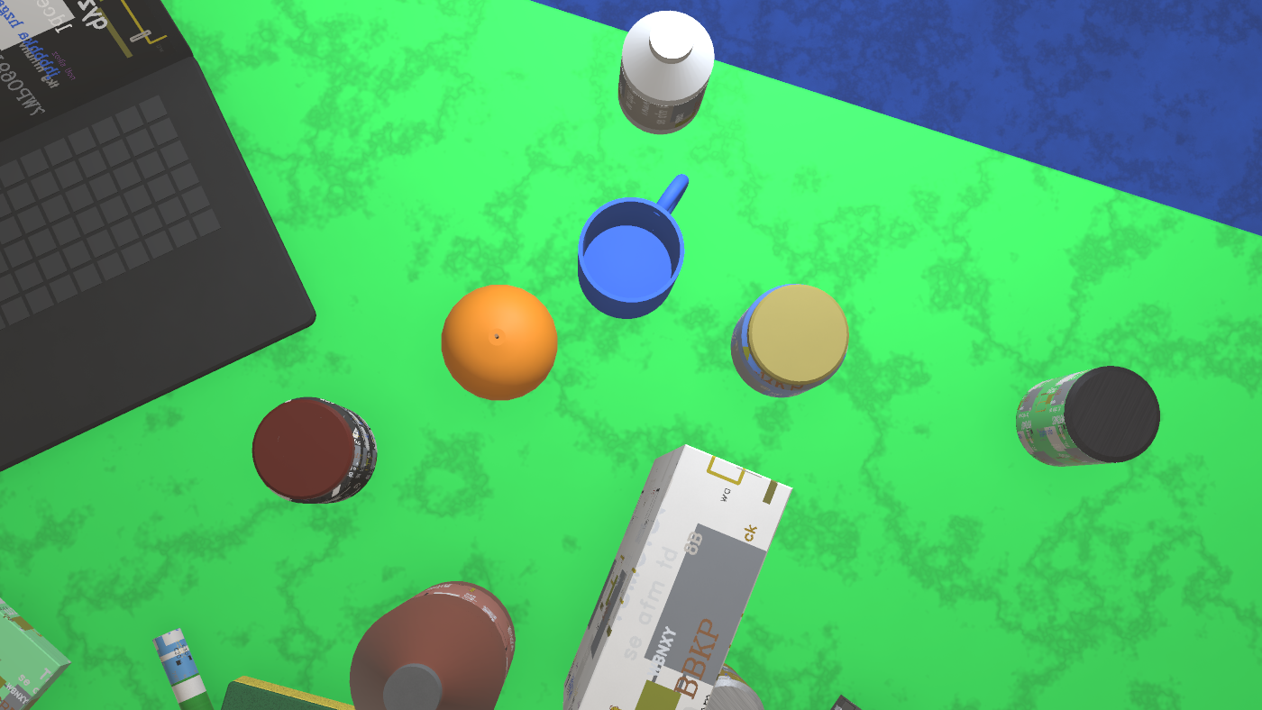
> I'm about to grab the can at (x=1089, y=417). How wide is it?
6.4 cm
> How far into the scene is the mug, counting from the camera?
115.2 cm
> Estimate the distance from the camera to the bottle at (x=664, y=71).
104.7 cm
